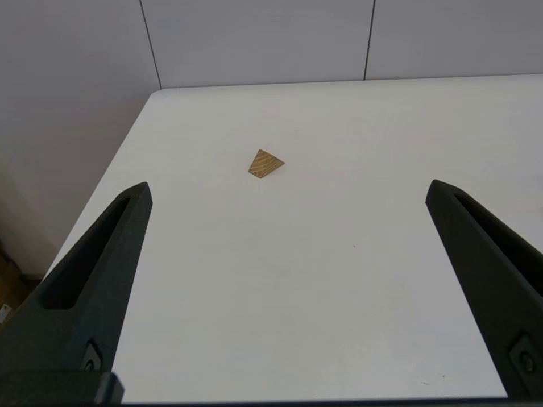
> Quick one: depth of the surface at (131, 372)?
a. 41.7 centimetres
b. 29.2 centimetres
b
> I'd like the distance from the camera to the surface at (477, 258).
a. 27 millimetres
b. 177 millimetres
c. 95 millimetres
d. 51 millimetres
c
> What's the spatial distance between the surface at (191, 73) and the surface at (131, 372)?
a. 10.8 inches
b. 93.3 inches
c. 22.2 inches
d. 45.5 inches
c
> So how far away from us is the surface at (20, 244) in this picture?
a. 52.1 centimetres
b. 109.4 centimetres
b
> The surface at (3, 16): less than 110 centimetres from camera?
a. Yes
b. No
a
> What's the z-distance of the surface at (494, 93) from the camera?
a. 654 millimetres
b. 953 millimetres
a
